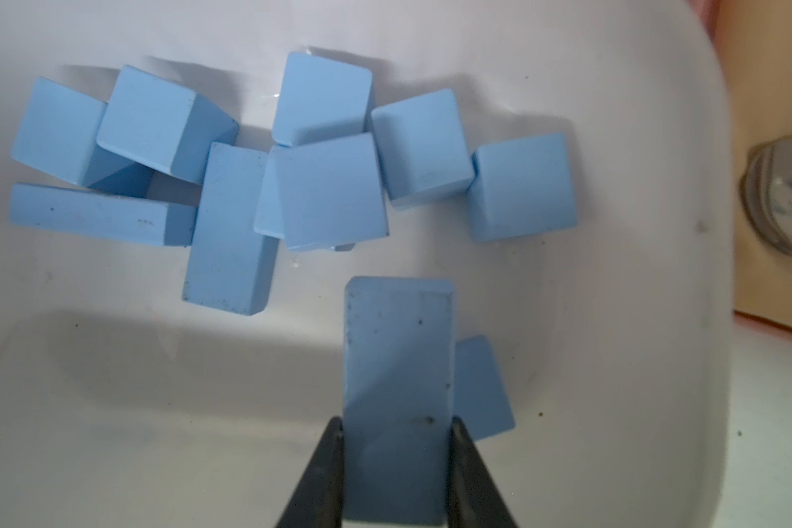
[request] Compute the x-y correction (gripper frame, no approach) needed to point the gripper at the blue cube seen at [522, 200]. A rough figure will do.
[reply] Right 0.04 meters, up 0.05 meters
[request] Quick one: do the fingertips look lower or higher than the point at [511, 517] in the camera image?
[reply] Higher
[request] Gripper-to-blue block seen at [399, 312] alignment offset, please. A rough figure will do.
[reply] Right 0.00 meters, up 0.04 meters
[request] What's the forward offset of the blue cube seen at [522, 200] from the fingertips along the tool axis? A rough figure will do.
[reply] Approx. 0.04 meters
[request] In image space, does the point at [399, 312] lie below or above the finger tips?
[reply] Above
